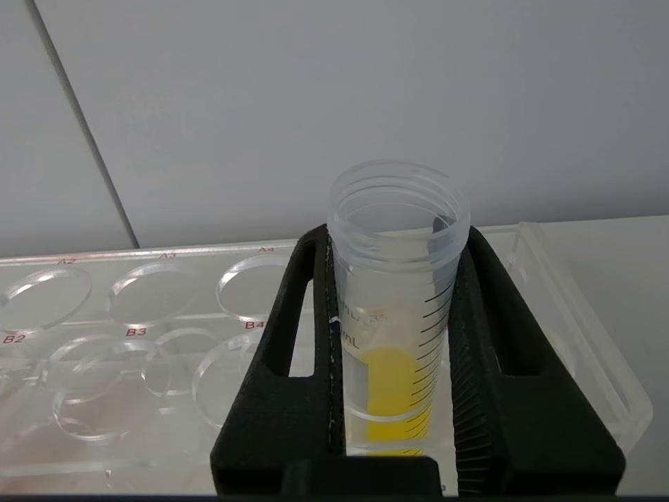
Is point [94, 195] further away from the camera than point [321, 58]?
Answer: Yes
How far back from the lens is point [257, 440] (metres)? Roughly is fine.
Answer: Approximately 0.07 meters
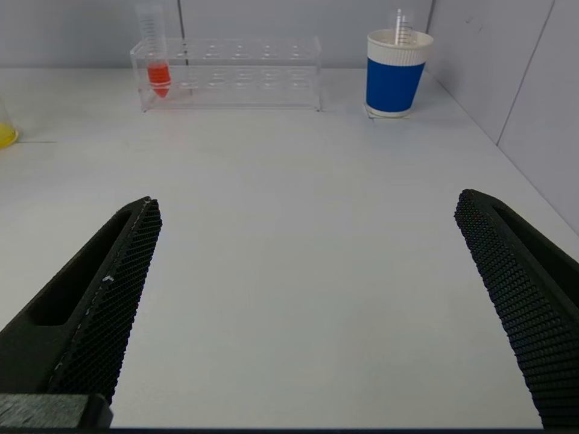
Is point [570, 381] further away from the camera than point [303, 148]?
Answer: No
How far back from the lens is the table near [280, 181] (metres)? Roughly is fine.
Answer: Approximately 0.39 meters
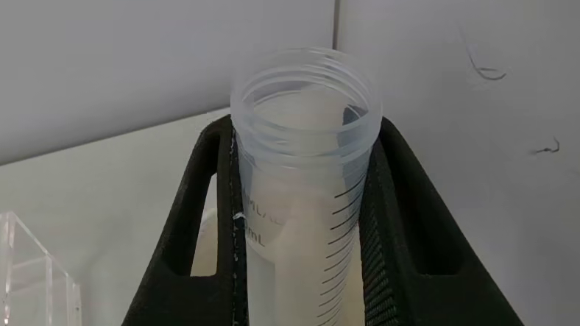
Is point [276, 186] further away from the camera than point [116, 298]?
Answer: No
How far back from the lens is point [539, 190] (metres)? Roughly is fine.
Answer: Approximately 0.18 meters
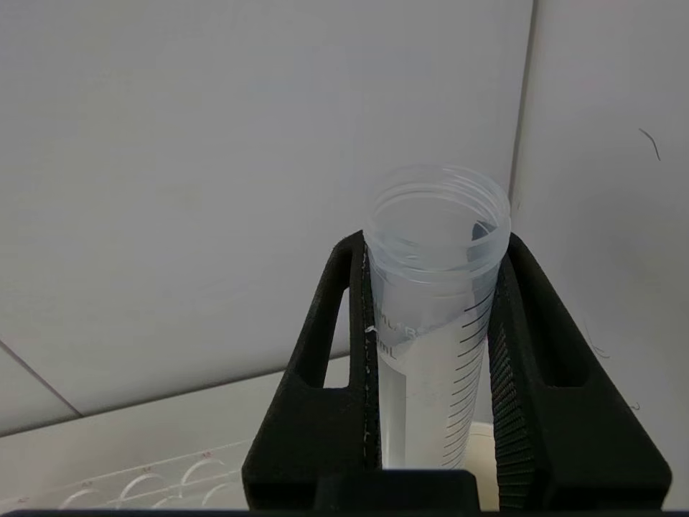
Is point [273, 426] further away from the camera than point [179, 244]?
Answer: No
How far back from the lens is point [91, 185] (metres)? Roughly is fine.
Answer: Approximately 0.30 meters
